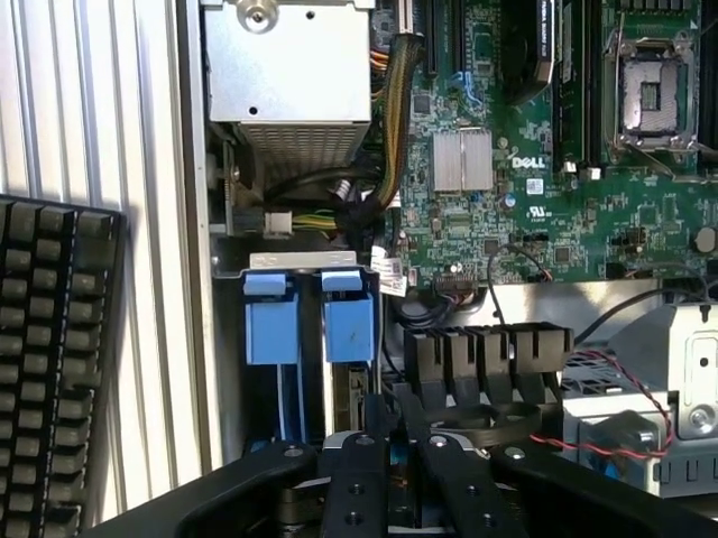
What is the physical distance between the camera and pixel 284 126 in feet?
0.58

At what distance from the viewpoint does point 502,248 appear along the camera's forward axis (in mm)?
329

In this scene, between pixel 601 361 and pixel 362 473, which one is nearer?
pixel 362 473

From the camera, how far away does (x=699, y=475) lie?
28.1 cm

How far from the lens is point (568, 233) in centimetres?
34.5

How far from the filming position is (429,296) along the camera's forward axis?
0.34 meters

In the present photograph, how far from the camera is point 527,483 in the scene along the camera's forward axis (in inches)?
3.66

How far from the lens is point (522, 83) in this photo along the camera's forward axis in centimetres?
28.1

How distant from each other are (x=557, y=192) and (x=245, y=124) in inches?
10.26

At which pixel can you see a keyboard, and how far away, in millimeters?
[45, 371], 296 millimeters

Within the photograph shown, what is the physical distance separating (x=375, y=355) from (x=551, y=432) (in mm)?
142

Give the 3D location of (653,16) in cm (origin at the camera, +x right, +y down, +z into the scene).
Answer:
(23.0, -20.1, 34.0)

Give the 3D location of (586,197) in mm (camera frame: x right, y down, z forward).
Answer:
(179, -60, 345)

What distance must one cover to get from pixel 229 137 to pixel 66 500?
11.32 inches

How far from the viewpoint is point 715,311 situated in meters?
0.27

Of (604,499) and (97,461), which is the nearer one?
(604,499)

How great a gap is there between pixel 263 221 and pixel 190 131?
0.164 feet

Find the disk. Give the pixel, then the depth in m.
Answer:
[350, 335], 0.190 m

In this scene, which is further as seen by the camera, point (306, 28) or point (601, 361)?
point (601, 361)
